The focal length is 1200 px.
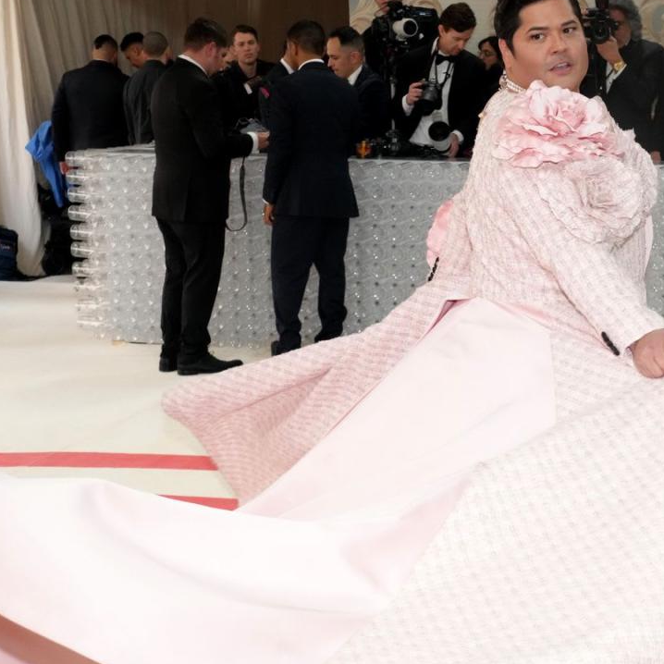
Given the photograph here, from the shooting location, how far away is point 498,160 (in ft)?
6.84

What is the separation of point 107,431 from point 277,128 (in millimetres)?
1455

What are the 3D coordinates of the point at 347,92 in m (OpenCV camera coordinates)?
(0.06, -0.99, 4.98)

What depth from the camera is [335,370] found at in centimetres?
234

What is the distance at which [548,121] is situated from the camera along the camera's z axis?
2027mm

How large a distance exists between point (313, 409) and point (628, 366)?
668 millimetres

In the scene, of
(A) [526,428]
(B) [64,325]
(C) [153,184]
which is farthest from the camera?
(B) [64,325]

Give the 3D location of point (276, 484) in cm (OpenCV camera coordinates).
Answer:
(-10, 26, 208)

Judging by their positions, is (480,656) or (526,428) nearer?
(480,656)

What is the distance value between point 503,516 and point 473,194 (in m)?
0.68

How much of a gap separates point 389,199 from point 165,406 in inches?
114

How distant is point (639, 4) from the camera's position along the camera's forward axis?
712cm

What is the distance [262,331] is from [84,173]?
1119 millimetres

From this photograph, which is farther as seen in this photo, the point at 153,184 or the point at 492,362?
the point at 153,184

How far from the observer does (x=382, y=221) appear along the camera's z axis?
5325mm

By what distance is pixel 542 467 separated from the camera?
1.78 meters

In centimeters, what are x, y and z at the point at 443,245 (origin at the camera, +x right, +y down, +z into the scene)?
(22, -17, 240)

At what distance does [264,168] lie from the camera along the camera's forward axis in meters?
5.41

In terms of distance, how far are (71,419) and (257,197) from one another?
146cm

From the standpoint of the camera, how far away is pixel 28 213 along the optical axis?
8363 millimetres

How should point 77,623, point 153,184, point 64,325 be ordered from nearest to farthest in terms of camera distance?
point 77,623
point 153,184
point 64,325

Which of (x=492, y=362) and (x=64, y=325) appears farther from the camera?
(x=64, y=325)

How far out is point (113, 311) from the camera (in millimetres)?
5774
